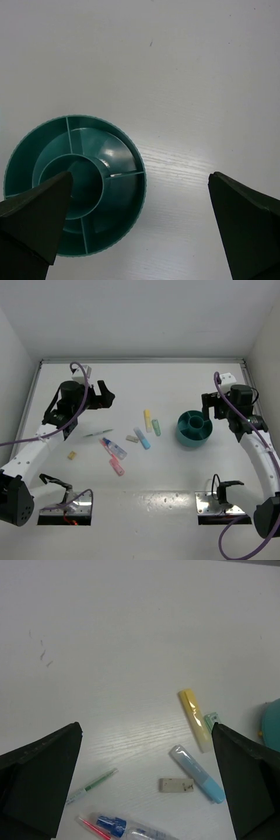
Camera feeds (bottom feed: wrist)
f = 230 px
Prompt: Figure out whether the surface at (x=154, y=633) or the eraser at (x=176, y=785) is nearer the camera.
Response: The eraser at (x=176, y=785)

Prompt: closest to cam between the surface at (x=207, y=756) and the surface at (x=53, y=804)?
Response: The surface at (x=53, y=804)

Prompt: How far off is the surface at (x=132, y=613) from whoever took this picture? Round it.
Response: 43 centimeters

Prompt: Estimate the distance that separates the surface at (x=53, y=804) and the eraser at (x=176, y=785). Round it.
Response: 28 centimeters

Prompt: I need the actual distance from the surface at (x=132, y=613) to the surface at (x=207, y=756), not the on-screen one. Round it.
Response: 30 centimeters

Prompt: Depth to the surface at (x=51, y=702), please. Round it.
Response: 35 centimeters

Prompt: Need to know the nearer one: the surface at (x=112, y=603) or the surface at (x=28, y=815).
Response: The surface at (x=28, y=815)

